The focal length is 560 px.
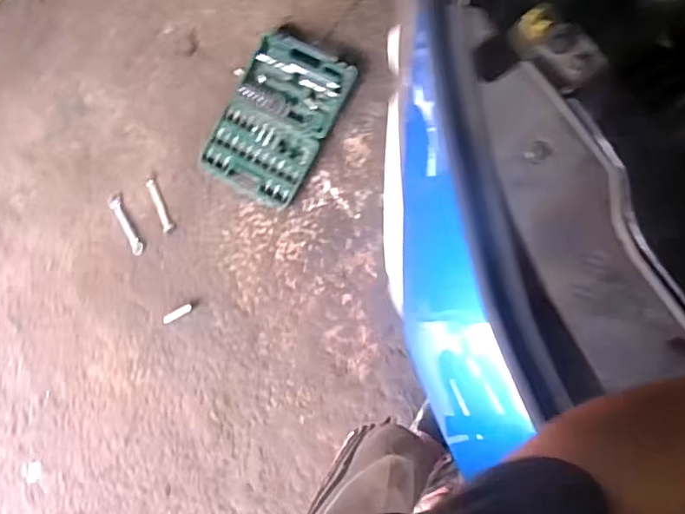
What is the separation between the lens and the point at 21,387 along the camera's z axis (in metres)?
1.514

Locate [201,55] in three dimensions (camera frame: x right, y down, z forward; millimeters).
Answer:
(-364, -523, 1455)

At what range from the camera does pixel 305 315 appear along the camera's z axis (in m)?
1.361

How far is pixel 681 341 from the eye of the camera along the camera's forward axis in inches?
17.32

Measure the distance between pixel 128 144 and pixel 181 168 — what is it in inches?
6.36

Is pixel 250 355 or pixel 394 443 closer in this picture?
pixel 394 443

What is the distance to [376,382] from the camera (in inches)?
52.28

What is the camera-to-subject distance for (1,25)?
5.169 ft

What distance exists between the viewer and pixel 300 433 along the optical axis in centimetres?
134.1

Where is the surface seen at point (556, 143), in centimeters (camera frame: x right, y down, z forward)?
(17.8, -9.4, 46.9)

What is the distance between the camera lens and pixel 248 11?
1.439m

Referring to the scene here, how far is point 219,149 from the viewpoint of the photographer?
1418mm

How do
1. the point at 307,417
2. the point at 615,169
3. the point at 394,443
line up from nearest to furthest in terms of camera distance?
the point at 615,169
the point at 394,443
the point at 307,417

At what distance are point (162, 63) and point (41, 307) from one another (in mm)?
732

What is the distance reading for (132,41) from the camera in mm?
1496

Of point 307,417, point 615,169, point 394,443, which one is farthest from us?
point 307,417

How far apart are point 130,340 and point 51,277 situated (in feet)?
0.957

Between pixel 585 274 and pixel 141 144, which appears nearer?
pixel 585 274

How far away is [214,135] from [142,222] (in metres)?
0.295

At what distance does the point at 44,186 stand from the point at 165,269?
42.7cm

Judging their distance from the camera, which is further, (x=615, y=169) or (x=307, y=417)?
(x=307, y=417)

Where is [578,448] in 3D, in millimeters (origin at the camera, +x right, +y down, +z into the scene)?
(127, 103, 303)

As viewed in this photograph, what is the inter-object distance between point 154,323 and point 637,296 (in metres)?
1.229
